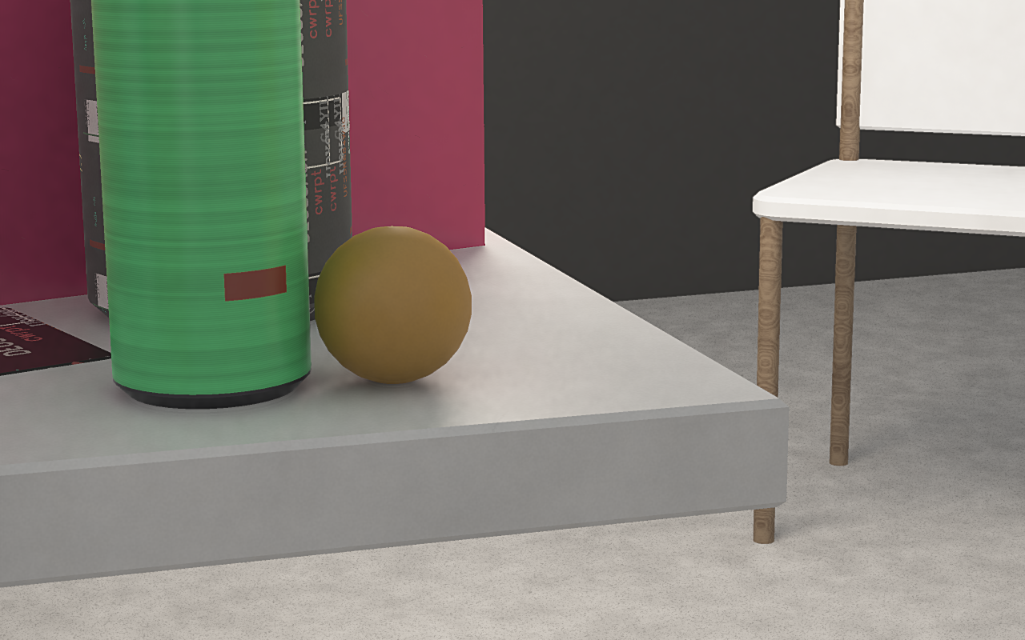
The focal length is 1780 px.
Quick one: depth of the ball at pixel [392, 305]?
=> 18.2 in
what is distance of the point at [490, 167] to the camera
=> 145.8 in
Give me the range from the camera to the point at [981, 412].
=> 116.8 in
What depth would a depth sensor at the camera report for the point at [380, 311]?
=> 18.2 in
